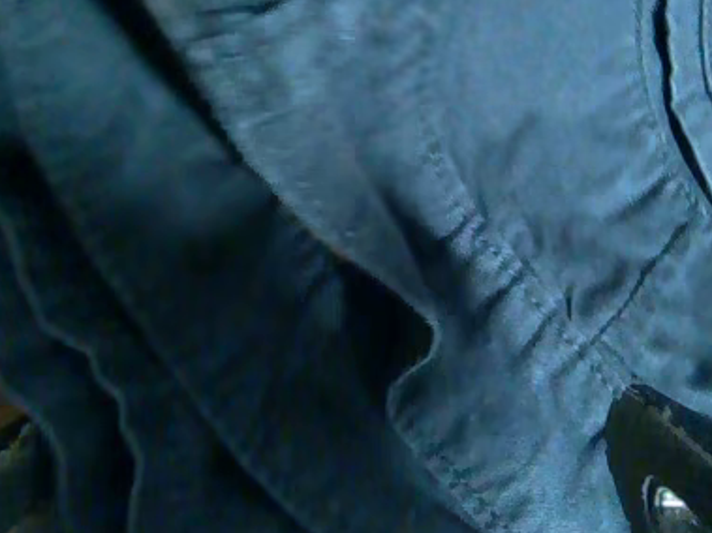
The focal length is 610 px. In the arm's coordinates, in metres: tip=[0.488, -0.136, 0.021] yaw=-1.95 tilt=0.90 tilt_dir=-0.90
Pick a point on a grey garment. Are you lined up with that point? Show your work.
Grey garment: pixel (570, 79)
Spot straight below the gripper: (302, 414)
Gap right in the picture: about 0.063 m
Gap up in the picture: about 0.079 m
Picture right, in the arm's axes = (cos(yaw), sin(yaw)) = (cos(-1.95), sin(-1.95)) = (-0.370, -0.929)
Picture up, in the arm's axes = (-sin(yaw), cos(yaw)) = (0.929, -0.370)
Move = gap right * picture right + gap up * picture up = 0.063 * (-0.370, -0.929) + 0.079 * (0.929, -0.370) = (0.050, -0.088) m
Target = tip + move = (0.488, -0.136) + (0.050, -0.088) = (0.538, -0.224) m
Length of the move = sqrt(0.050^2 + (-0.088)^2) = 0.101 m
Lined up (within 0.02 m)? 0.101 >= 0.02, so no
